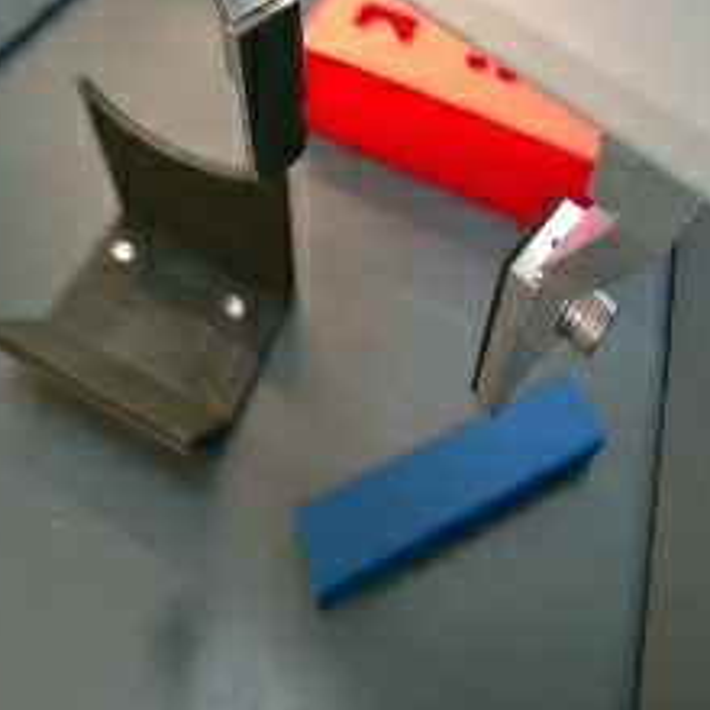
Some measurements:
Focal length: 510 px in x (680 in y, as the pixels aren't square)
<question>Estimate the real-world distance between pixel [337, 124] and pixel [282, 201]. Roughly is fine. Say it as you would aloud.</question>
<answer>One hundred twenty millimetres</answer>
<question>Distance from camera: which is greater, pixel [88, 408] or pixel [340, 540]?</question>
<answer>Pixel [88, 408]</answer>
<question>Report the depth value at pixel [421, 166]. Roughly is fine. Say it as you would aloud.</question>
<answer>Three hundred thirty-eight millimetres</answer>
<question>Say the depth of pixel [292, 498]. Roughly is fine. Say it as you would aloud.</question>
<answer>Two hundred forty-six millimetres</answer>
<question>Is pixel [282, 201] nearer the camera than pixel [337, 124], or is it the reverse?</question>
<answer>Pixel [282, 201]</answer>
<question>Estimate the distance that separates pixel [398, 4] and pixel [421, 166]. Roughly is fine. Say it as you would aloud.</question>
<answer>Eighty-seven millimetres</answer>
